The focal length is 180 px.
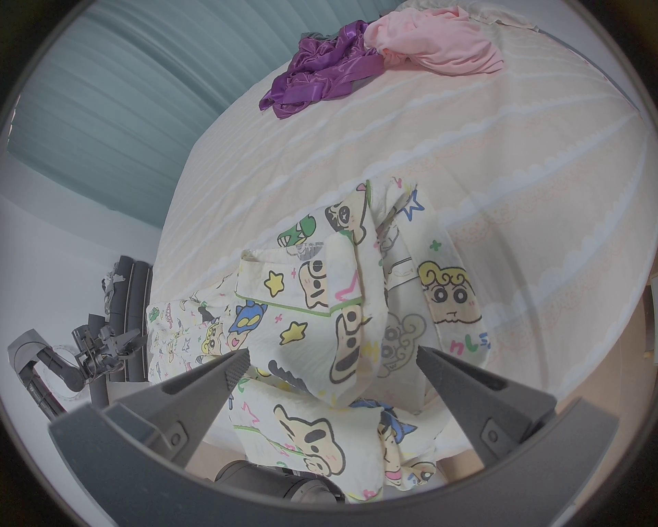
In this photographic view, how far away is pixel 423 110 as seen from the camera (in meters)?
0.148

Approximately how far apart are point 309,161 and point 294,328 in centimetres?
19.3

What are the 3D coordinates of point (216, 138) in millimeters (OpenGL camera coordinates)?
(-455, 508, -549)

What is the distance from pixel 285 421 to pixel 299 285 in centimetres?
9.2

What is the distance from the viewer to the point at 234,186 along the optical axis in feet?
0.936

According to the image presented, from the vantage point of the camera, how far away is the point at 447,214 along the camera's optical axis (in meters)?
0.114

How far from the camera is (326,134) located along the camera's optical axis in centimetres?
20.8

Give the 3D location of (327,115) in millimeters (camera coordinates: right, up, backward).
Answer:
(-1, 229, -224)

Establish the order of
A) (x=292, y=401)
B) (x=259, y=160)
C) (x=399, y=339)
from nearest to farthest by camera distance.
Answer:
1. (x=292, y=401)
2. (x=399, y=339)
3. (x=259, y=160)

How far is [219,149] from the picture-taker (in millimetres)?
441

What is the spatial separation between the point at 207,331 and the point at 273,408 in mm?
136

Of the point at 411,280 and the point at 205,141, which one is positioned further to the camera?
the point at 205,141

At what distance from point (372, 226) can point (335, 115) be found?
23.2cm

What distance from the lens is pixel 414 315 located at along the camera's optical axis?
4.23 inches

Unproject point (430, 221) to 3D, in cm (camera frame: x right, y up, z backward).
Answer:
(7.5, 3.1, -11.8)

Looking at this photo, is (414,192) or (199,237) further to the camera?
(199,237)

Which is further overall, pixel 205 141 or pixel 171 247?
pixel 205 141

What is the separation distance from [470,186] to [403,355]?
13.6cm

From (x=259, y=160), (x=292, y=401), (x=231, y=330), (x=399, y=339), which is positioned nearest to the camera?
(x=292, y=401)

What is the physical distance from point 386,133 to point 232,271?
0.247 meters

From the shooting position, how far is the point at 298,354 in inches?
4.14

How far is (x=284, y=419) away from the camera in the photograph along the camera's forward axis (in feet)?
0.263

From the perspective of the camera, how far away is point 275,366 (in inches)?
4.16
